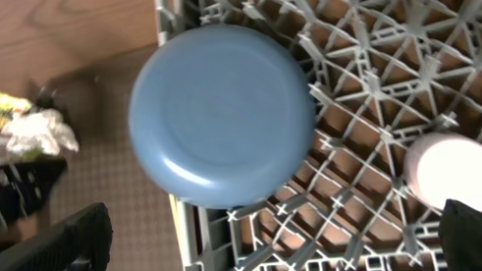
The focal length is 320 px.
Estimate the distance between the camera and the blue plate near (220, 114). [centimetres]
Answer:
around 30.1 cm
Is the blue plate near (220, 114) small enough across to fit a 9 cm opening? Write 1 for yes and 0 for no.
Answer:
0
